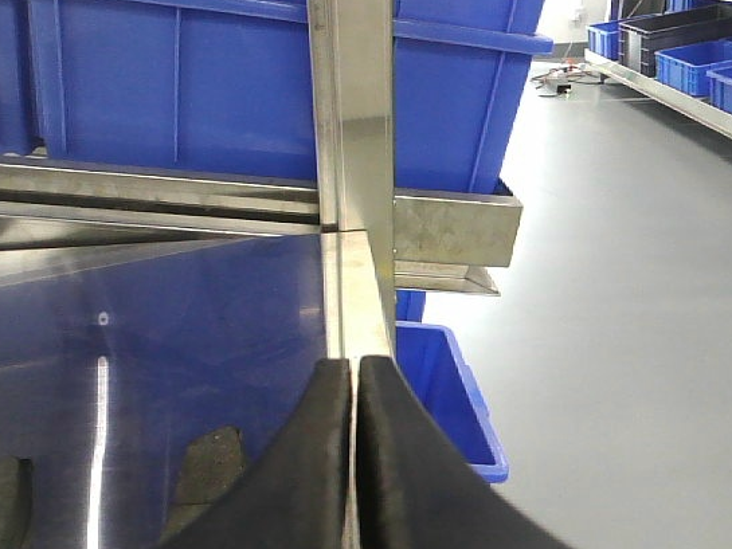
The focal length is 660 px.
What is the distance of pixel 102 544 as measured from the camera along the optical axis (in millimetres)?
290

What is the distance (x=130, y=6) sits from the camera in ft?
1.806

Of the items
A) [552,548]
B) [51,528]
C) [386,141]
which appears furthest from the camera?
[386,141]

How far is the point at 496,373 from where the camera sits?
174.1 cm

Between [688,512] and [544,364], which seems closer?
[688,512]

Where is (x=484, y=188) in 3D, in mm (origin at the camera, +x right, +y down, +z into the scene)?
(119, -87, 668)

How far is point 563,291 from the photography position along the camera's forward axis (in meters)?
2.093

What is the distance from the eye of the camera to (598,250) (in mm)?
2323

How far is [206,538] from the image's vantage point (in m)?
0.068

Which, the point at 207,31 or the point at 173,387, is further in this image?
the point at 207,31

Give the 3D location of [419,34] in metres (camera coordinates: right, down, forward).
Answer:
(0.047, -0.211, 0.575)

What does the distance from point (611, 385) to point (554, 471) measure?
0.353 m

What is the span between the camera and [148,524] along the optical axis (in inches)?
11.76

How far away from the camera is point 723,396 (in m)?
1.653

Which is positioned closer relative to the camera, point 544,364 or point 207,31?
point 207,31

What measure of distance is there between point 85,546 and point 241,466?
71 mm

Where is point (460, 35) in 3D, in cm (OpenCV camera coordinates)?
(8.3, -21.0, 57.7)

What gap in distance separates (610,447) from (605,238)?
1.075 m

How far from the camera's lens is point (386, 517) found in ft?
0.240

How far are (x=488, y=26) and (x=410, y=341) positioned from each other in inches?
27.71

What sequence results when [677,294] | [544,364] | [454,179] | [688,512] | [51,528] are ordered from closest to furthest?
[51,528]
[454,179]
[688,512]
[544,364]
[677,294]

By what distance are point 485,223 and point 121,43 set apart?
367 millimetres
